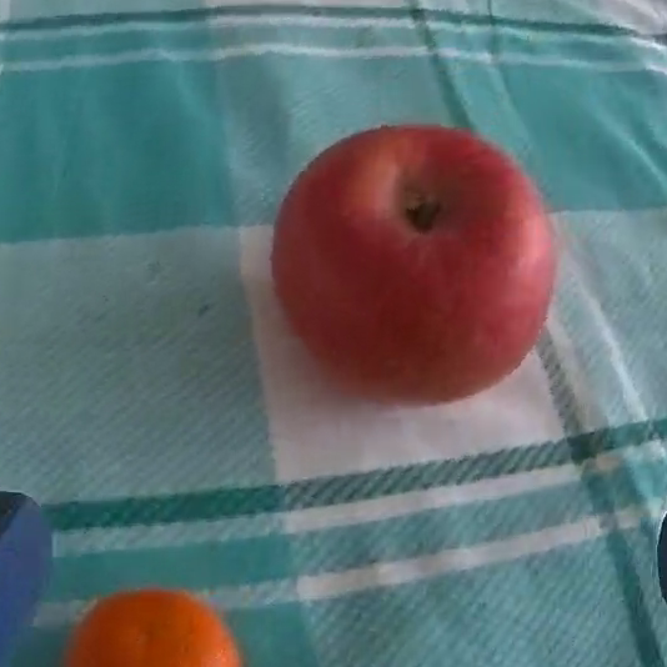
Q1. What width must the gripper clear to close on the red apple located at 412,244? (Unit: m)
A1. roughly 0.063 m

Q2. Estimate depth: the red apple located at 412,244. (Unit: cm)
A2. roughly 15.8 cm

